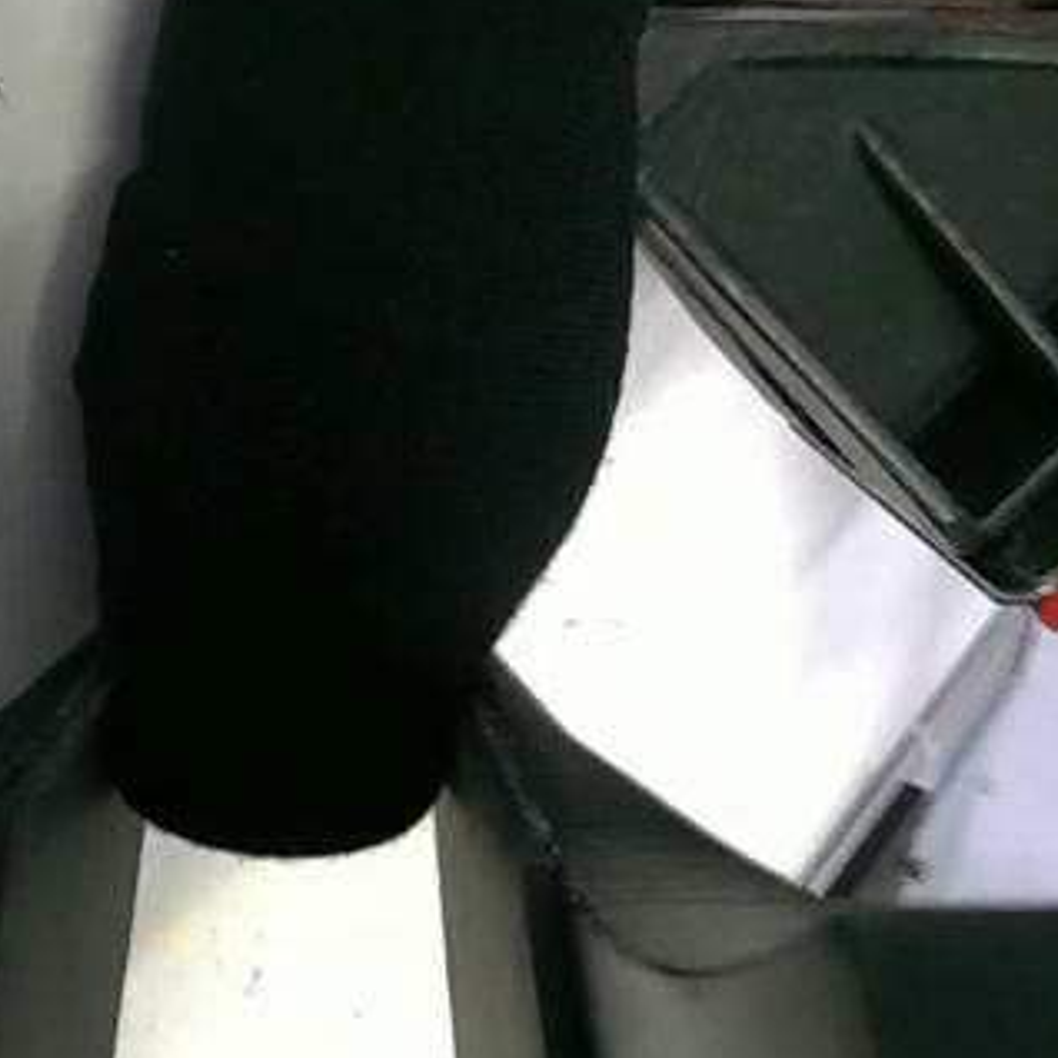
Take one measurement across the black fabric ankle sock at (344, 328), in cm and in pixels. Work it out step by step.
Actual size: about 5.1 cm
Edges: (106, 262), (612, 403)
Size in the image = sqrt((612 - 106)^2 + (403 - 262)^2) = 525 px
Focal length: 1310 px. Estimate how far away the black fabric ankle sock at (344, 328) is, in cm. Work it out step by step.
Depth = focal length * actual size / size in the image = 1310 * 5.1 / 525 = 12.7 cm
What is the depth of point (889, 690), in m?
0.477
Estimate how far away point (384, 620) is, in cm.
12.6
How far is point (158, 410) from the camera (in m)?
0.123
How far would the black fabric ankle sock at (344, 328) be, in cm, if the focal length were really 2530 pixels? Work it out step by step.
Depth = focal length * actual size / size in the image = 2530 * 5.1 / 525 = 24.6 cm
